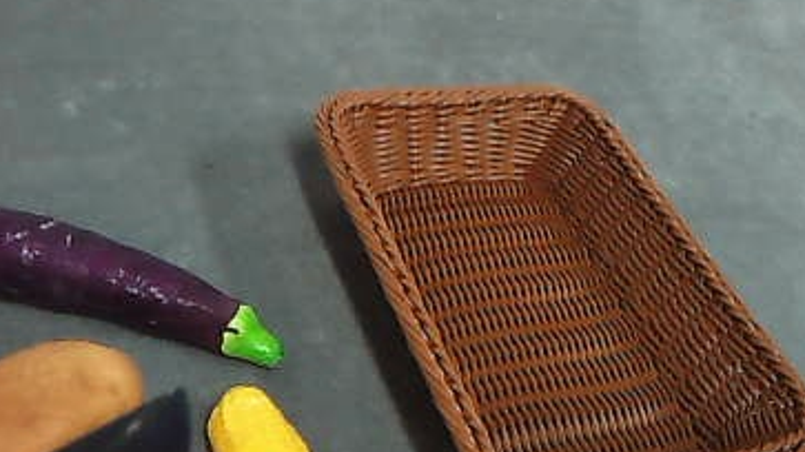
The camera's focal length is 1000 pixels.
The left/right displacement of the eggplant at column 85, row 273 relative to the tool tip is 0.209 m left.
The fingertips would draw even with the eggplant at column 85, row 273 after a forward move of 0.318 m.
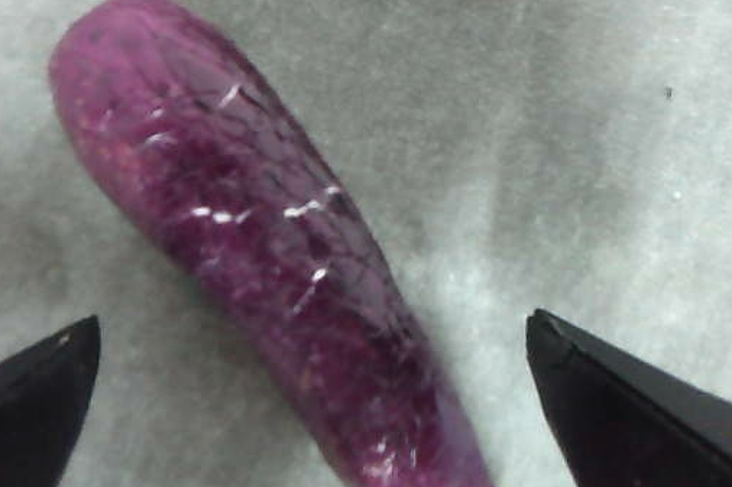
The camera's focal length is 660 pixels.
The left/right displacement of the eggplant at column 264, row 259 relative to the tool tip is 0.010 m left.
